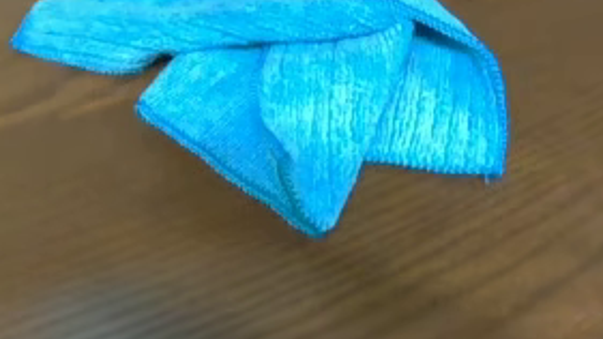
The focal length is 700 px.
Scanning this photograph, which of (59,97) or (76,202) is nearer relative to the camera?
(76,202)

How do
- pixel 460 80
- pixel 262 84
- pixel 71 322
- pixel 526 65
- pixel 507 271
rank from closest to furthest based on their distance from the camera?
pixel 71 322, pixel 507 271, pixel 262 84, pixel 460 80, pixel 526 65

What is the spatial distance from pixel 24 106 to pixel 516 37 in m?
0.236

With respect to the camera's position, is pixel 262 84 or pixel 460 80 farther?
pixel 460 80

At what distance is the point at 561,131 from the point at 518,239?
6.3 centimetres

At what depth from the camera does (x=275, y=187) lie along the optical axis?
0.275m

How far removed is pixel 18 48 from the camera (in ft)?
1.092

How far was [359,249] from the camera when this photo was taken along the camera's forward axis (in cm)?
27.0

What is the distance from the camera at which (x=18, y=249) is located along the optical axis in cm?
25.7

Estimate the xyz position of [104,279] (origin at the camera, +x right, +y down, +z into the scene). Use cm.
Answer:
(-7.3, 4.1, 25.2)

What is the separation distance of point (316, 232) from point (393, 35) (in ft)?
0.326

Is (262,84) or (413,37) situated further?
(413,37)

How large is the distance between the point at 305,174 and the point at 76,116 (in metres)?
0.112

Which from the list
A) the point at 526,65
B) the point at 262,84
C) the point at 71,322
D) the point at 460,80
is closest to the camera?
the point at 71,322

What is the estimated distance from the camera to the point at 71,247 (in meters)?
0.260

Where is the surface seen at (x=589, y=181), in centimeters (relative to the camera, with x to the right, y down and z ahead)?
(10.9, 0.4, 30.0)

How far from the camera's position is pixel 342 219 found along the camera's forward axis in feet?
0.914

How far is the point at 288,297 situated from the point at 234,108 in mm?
85

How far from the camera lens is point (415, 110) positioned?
30.6 cm

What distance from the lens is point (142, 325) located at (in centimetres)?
24.2

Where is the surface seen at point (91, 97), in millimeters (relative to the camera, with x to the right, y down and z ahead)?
(-98, -34, 314)

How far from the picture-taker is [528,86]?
335 mm
